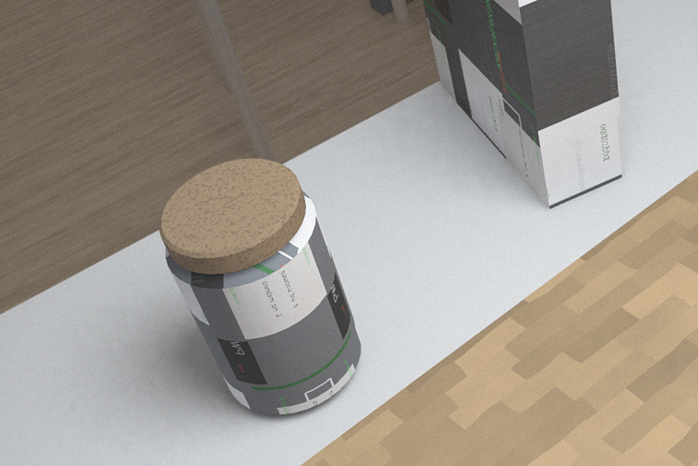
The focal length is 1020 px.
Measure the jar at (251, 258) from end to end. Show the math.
Actual size ≈ 14.2 cm
Endpoints: (207, 169), (323, 400)
Size in the image = √((323 − 207)² + (400 − 169)²) = 258 px
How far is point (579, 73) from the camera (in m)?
0.591
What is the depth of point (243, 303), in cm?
50.9
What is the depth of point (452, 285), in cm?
61.8
